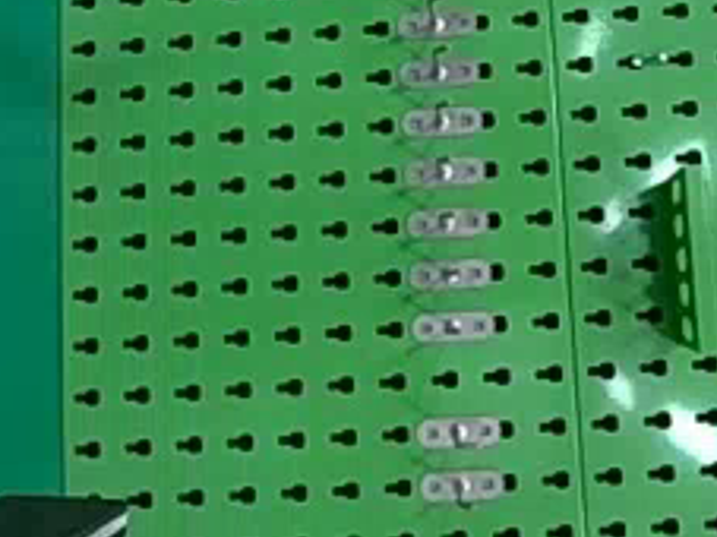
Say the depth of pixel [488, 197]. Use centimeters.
65.4 cm
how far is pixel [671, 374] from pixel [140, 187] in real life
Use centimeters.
55.5 cm
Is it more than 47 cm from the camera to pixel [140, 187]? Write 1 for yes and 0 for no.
1
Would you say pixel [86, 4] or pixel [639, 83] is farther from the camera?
Pixel [86, 4]
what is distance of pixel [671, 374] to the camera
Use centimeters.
61.7 cm
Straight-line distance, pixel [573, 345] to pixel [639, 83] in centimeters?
26.6 cm
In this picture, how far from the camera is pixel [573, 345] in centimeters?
63.5 cm
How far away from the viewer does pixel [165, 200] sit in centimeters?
71.0 cm
